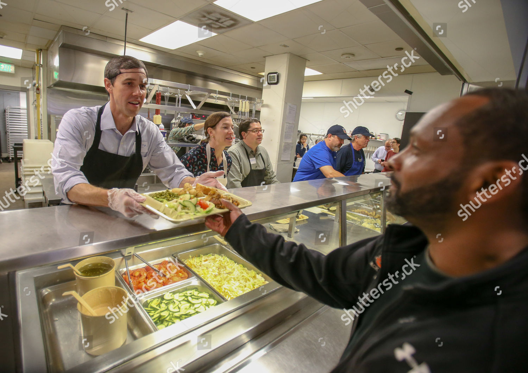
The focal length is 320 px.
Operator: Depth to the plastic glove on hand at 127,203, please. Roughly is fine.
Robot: approx. 1.0m
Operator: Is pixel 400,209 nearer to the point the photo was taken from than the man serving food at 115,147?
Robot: yes
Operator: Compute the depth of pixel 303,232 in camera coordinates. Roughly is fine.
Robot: approx. 2.0m
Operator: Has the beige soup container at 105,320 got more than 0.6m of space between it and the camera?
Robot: yes
